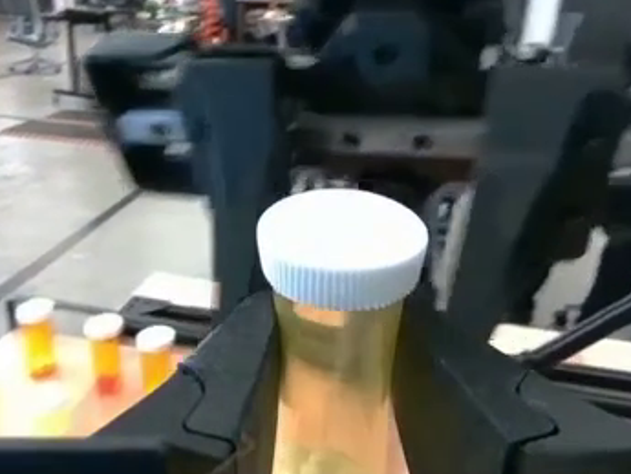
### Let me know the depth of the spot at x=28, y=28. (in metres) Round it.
approximately 5.43m

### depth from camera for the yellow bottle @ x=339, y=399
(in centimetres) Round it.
approximately 10cm

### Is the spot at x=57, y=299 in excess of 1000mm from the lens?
yes

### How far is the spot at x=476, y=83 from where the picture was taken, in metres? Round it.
approximately 0.15m

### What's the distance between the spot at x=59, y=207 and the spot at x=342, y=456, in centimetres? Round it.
approximately 363cm

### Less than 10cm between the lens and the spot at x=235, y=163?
no

